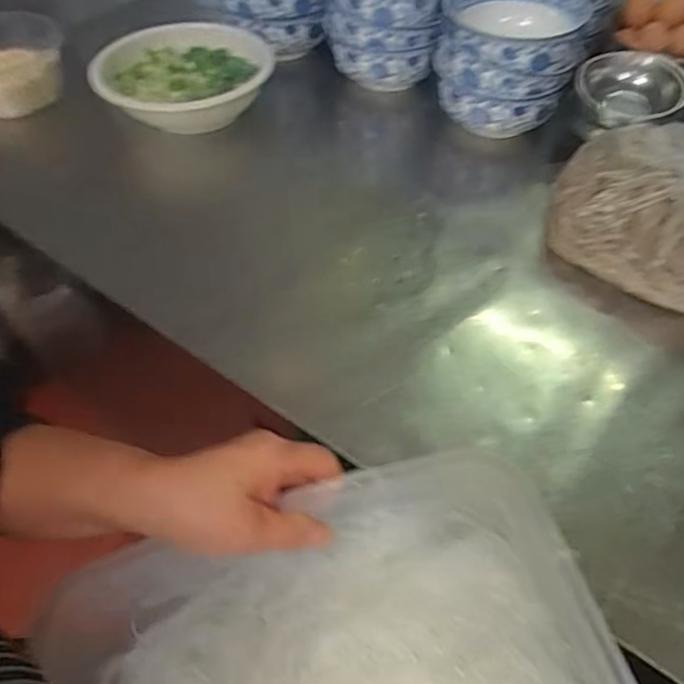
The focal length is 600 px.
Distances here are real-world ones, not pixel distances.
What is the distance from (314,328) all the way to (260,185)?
12.27 inches

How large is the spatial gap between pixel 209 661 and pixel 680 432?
407mm

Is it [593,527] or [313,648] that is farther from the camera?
[593,527]

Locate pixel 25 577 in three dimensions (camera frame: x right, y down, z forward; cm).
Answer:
(-17.8, 13.3, 37.5)

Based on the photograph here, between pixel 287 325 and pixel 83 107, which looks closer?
pixel 287 325

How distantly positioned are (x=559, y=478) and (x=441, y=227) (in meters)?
0.308

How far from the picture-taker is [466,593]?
0.357m

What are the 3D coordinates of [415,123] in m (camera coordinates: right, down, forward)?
(0.100, -0.294, 0.782)

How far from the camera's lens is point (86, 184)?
786 mm

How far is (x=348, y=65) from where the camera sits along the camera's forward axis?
780 mm

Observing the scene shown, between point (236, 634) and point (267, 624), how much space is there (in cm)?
1.9

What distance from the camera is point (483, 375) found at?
1.789 ft

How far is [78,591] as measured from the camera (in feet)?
1.177

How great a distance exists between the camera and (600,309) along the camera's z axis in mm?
584

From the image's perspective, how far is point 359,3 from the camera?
2.275 feet

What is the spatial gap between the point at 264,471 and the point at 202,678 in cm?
12.4

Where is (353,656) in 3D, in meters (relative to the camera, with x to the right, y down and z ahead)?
(0.008, 0.173, 0.342)

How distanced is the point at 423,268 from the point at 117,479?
379 millimetres

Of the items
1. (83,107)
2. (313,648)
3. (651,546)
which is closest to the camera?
(313,648)

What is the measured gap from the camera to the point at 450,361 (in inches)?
21.70

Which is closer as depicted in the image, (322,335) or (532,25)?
(322,335)

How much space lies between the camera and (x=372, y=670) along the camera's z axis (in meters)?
0.338

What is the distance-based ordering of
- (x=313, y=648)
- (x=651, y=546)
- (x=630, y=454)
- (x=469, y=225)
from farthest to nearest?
(x=469, y=225) > (x=630, y=454) > (x=651, y=546) > (x=313, y=648)
